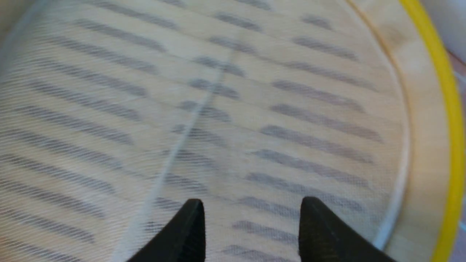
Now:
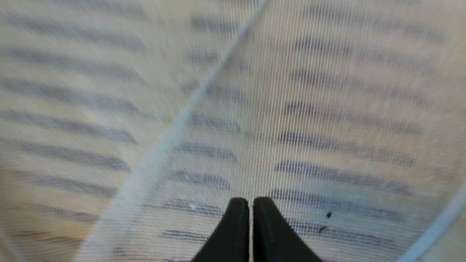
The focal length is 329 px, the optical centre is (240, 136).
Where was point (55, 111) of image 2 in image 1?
[66, 164]
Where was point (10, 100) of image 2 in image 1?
[29, 150]
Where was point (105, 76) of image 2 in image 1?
[114, 141]
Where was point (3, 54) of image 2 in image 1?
[32, 110]
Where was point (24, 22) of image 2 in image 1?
[56, 88]
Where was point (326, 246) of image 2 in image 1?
out of view
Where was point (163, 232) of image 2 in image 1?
out of view
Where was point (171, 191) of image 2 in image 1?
hidden
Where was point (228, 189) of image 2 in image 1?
hidden
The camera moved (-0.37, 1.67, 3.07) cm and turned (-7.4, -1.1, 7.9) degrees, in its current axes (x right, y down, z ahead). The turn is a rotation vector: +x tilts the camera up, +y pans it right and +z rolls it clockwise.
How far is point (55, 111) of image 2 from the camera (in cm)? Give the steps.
Same point in image 1: (66, 164)
Lens distortion: small
With the camera's turn undone = (66, 164) rotated by (7.4, 1.1, -7.9) degrees = (78, 144)
Parallax in y = 144 - 111 = 33 px
Pixels from centre = 144 - 136 = 8 px
Depth = (focal length × move down - pixels from centre × move ahead) / parallax = (329 × 1.67 - 8 × 3.07) / 33 = (549.43 - 24.56) / 33 = 524.87 / 33 = 15.9 cm
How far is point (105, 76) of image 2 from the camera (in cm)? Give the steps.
Same point in image 1: (114, 141)
Lens distortion: small
With the camera's turn undone = (114, 141) rotated by (7.4, 1.1, -7.9) degrees = (120, 115)
Parallax in y = 115 - 76 = 39 px
Pixels from centre = 115 - 136 = -21 px
Depth = (focal length × move down - pixels from centre × move ahead) / parallax = (329 × 1.67 - (-21) × 3.07) / 39 = (549.43 - (-64.47)) / 39 = 613.9 / 39 = 15.7 cm
